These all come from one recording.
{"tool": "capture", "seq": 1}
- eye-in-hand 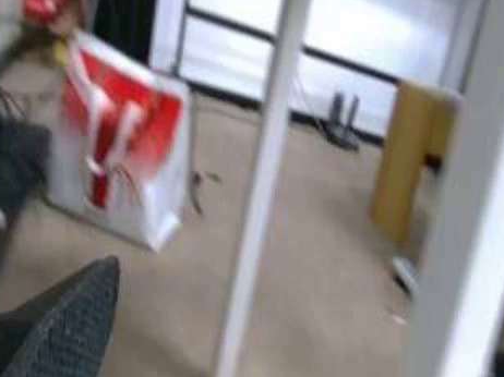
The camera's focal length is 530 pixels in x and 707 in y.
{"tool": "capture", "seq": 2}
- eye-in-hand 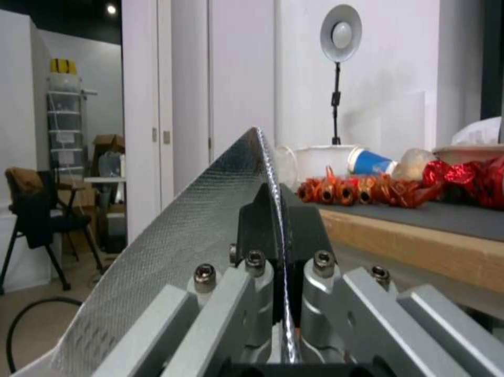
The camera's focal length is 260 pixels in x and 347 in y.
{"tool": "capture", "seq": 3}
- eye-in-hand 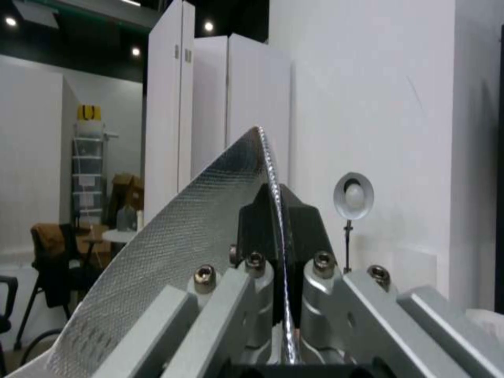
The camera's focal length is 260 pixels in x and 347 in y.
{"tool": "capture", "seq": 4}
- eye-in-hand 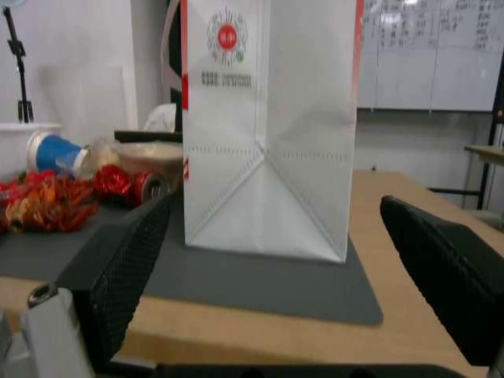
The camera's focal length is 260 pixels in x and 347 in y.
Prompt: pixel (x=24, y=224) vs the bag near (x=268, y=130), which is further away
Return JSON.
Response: {"estimate": "pixel (x=24, y=224)"}

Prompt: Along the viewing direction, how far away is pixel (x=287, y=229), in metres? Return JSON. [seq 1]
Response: {"estimate_m": 1.67}

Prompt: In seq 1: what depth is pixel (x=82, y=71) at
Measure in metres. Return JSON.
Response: {"estimate_m": 1.29}

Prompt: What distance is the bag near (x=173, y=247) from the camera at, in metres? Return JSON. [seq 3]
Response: {"estimate_m": 0.17}

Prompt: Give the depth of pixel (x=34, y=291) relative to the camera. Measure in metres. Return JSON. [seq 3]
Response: {"estimate_m": 2.19}

